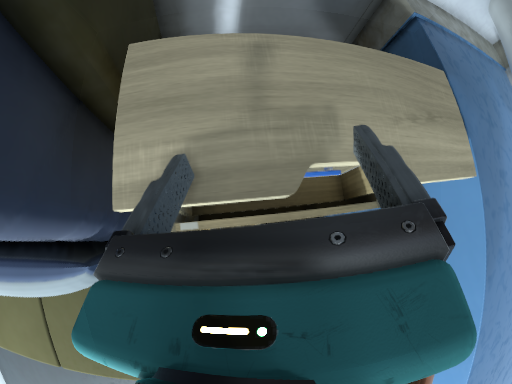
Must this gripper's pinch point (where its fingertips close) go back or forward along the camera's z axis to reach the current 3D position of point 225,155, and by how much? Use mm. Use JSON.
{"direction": "forward", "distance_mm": 36}

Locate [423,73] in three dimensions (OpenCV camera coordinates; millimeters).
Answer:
(237, -168, 245)

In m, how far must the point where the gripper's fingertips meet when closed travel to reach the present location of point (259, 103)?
0.070

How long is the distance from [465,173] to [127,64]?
16.75 inches

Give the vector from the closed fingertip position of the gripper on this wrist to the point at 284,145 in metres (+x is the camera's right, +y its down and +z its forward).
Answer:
(0.016, -0.013, 0.044)

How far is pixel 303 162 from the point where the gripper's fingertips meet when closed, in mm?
54

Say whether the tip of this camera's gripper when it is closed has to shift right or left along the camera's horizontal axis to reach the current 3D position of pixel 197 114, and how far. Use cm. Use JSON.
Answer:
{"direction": "left", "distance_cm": 5.7}

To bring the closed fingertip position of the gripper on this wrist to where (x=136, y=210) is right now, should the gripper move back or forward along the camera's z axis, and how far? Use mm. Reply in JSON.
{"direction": "back", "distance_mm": 38}

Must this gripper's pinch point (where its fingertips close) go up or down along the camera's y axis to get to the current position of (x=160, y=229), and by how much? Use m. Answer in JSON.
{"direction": "down", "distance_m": 0.046}

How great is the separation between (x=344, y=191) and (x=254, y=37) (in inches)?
19.78

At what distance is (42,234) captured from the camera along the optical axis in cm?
18.3

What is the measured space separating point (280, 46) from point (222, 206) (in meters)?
0.422

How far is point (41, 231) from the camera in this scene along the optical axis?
17.7 centimetres

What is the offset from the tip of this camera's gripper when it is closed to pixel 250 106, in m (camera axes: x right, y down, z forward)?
(-0.013, -0.048, 0.045)

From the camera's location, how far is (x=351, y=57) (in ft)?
0.735

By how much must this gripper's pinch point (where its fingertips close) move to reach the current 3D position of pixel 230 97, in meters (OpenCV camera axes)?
(-0.030, -0.056, 0.044)

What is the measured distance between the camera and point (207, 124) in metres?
0.188

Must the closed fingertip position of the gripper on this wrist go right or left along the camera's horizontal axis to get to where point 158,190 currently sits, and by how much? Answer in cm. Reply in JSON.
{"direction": "left", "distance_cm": 6.2}

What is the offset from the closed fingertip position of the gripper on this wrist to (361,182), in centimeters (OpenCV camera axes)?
(24.7, 0.3, 38.1)

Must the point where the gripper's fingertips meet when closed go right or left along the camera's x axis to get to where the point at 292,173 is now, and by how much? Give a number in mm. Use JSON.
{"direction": "right", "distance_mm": 22}
